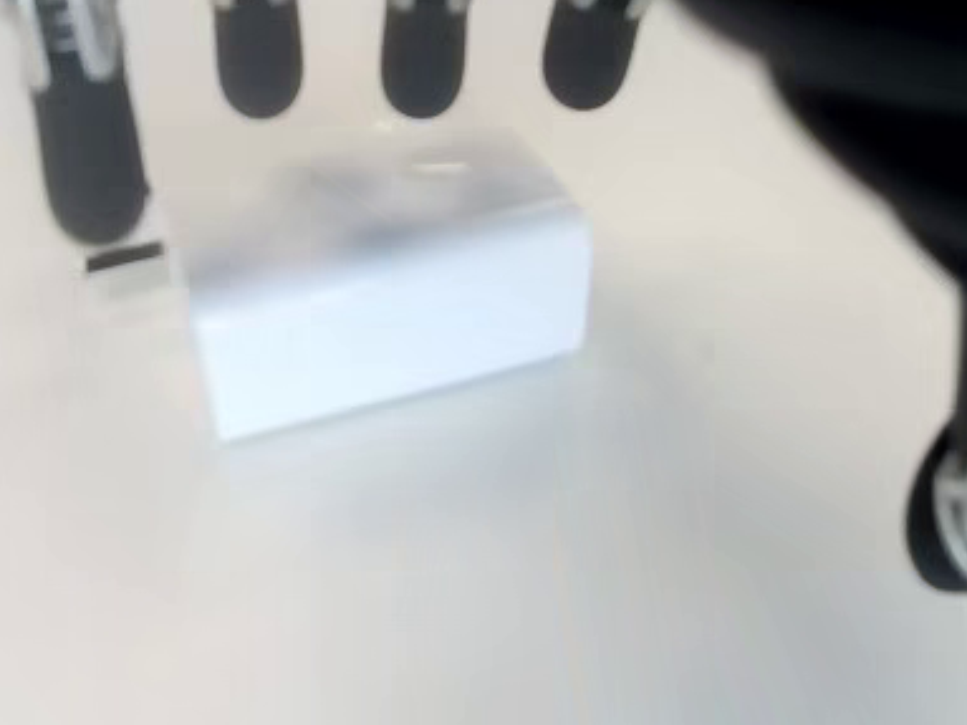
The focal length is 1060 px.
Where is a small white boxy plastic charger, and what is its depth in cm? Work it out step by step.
Pixel: (405, 266)
Edge pixels: (192, 316), (581, 215)
Apparent span = √((581 − 192)² + (316 − 215)²) = 402 px
True span ≈ 6.5 cm
Depth = focal length × true span / apparent span = 1060 × 6.5 / 402 = 17.1 cm
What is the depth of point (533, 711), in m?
0.136
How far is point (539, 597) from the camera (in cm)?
14.9
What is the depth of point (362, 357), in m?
0.169
